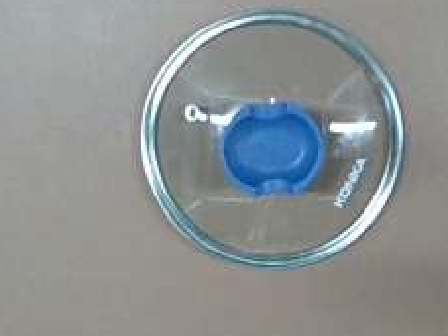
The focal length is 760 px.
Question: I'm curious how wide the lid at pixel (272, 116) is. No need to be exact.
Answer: 174 millimetres

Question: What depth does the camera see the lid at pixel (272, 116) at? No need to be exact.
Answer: 457 millimetres

